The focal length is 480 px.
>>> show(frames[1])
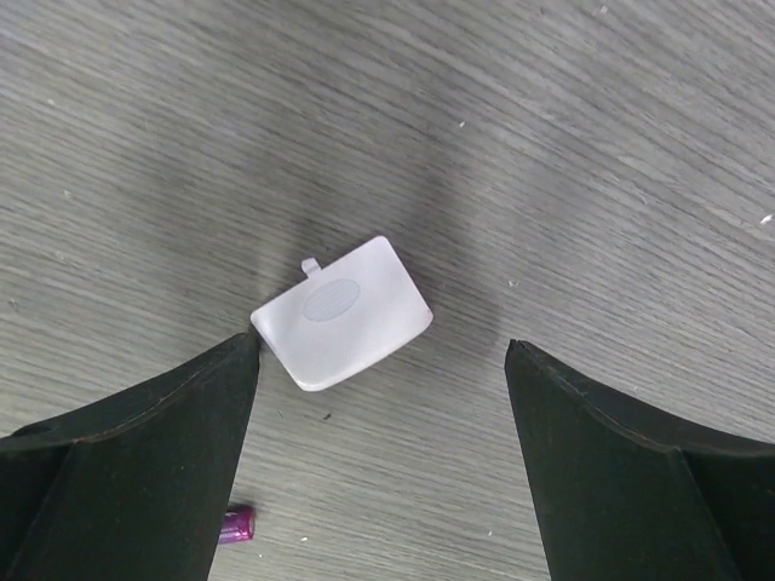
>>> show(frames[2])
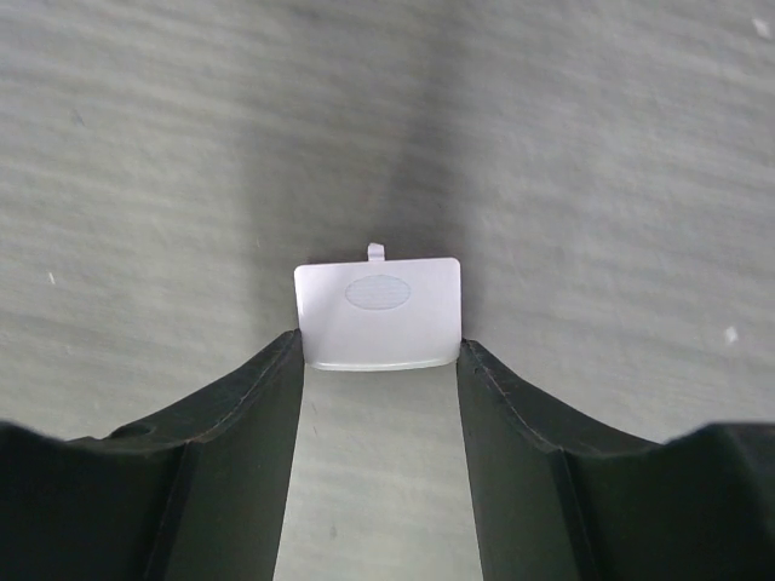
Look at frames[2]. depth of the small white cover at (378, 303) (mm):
139
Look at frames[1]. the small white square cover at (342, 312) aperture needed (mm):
47
